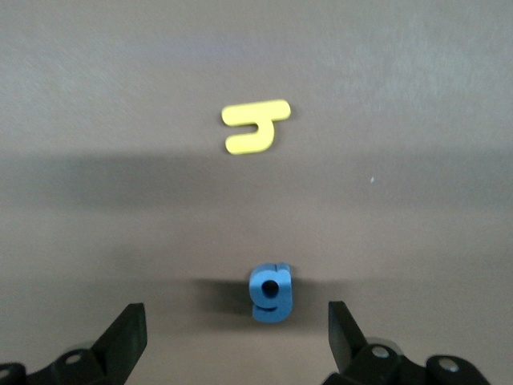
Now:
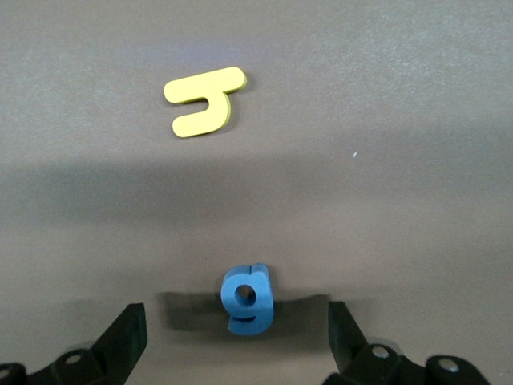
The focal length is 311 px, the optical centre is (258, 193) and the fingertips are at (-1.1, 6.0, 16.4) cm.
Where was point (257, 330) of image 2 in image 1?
[277, 318]
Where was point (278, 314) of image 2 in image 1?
[296, 304]
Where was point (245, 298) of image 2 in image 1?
[269, 290]
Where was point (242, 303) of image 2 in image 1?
[266, 295]
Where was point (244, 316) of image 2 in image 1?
[266, 306]
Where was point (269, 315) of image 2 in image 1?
[288, 306]
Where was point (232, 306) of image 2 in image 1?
[258, 298]
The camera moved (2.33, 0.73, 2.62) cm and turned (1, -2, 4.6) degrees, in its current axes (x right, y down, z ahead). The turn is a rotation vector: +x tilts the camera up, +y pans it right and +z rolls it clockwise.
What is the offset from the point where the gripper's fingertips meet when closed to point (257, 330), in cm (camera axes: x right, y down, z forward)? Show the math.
Same point in image 1: (277, 318)
Lens distortion: small
Without the rotation = (277, 318) rotated by (-1, 2, -4.6) degrees = (298, 322)
Disparity in x = 298 − 257 = 41 px
Pixels from centre = 298 − 258 = 40 px
Depth = (focal length × move right − pixels from centre × move ahead) ÷ disparity = (311 × 2.33 − 40 × 2.62) ÷ 41 = (724.63 − 104.8) ÷ 41 = 619.83 ÷ 41 = 15.1 cm
Right of the camera = (x − centre x) × depth ÷ focal length = (257 − 258) × 15.1 ÷ 311 = 0.0 cm
Down from the camera = (y − centre y) × depth ÷ focal length = (330 − 193) × 15.1 ÷ 311 = 6.7 cm
Offset = (right, down, depth) − fingertips = (0.0, 6.7, 15.1) − (-1.1, 6.0, 16.4) = (1.1, 0.7, -1.3) cm
Between the fingers? yes
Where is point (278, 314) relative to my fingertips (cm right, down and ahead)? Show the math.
Same point in image 1: (296, 304)
Lens distortion: small
Without the rotation = (296, 304) rotated by (-1, 2, -4.6) degrees = (316, 307)
Disparity in x = 316 − 278 = 38 px
Pixels from centre = 316 − 258 = 58 px
Depth = (focal length × move right − pixels from centre × move ahead) ÷ disparity = (311 × 2.33 − 58 × 2.62) ÷ 38 = (724.63 − 151.96) ÷ 38 = 572.67 ÷ 38 = 15.1 cm
Right of the camera = (x − centre x) × depth ÷ focal length = (278 − 258) × 15.1 ÷ 311 = 1.0 cm
Down from the camera = (y − centre y) × depth ÷ focal length = (314 − 193) × 15.1 ÷ 311 = 5.9 cm
Offset = (right, down, depth) − fingertips = (1.0, 5.9, 15.1) − (-1.1, 6.0, 16.4) = (2.1, -0.1, -1.3) cm
Between the fingers? maybe
